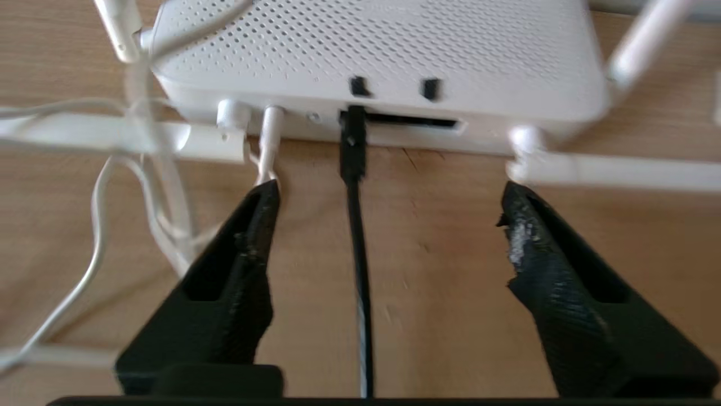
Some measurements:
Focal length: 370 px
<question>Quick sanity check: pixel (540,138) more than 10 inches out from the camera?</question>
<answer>Nope</answer>
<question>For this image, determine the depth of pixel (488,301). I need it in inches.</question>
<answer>6.6 inches</answer>
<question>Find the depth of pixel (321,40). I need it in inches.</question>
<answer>6.6 inches</answer>
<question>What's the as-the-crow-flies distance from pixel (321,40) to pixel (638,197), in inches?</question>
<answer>7.2 inches</answer>
